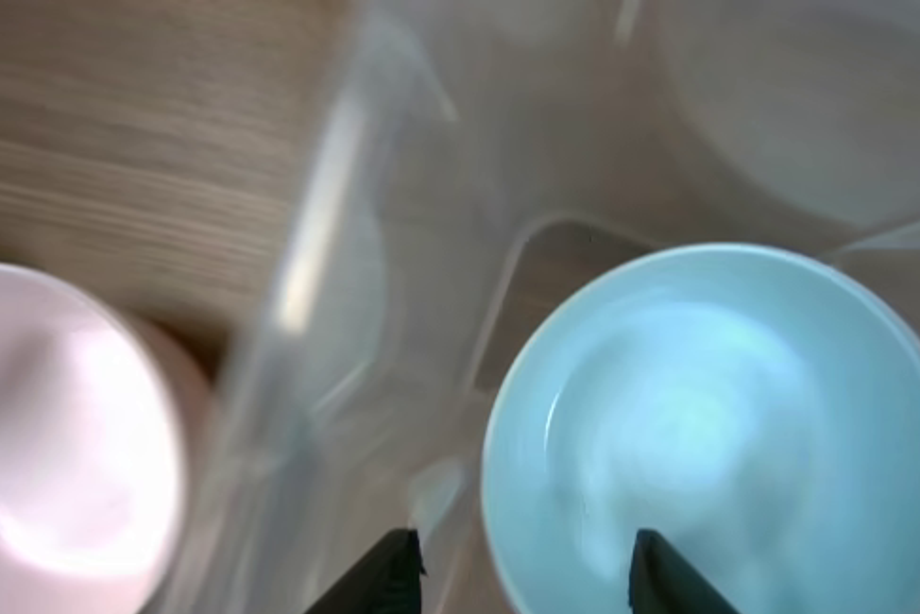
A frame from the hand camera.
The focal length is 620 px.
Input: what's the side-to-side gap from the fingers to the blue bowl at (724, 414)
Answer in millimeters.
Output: right by 61
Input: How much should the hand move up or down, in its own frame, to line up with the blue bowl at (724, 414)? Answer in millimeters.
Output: down by 32
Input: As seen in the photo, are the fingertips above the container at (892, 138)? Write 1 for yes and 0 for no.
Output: 0
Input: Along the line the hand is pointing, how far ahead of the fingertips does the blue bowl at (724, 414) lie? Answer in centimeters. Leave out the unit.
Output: 9.1
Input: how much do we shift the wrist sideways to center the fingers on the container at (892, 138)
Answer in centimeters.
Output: right by 12.8
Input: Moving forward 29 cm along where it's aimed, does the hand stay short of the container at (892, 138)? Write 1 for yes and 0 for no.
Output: 0
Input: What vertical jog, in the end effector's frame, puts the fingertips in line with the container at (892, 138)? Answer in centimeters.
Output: up by 4.2
